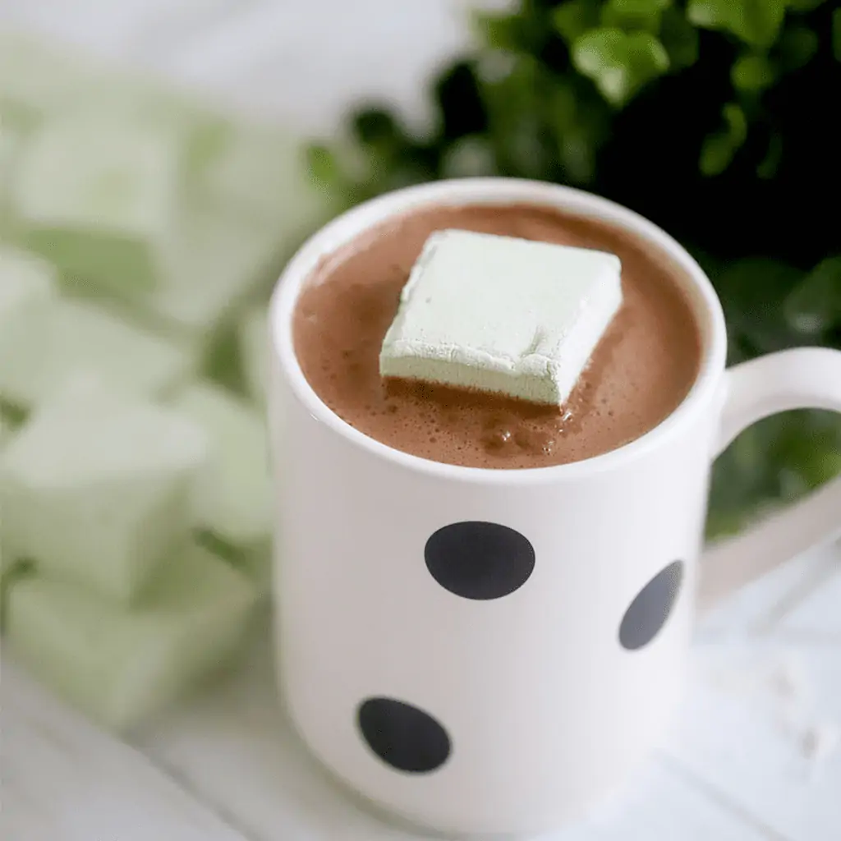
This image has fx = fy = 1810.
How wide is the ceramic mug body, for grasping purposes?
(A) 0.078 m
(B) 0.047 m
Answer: (A)
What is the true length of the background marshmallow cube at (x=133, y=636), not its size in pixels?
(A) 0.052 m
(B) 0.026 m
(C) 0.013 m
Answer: (A)
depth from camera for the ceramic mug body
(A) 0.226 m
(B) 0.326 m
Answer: (B)
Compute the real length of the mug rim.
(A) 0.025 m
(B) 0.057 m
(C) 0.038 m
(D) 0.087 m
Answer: (D)
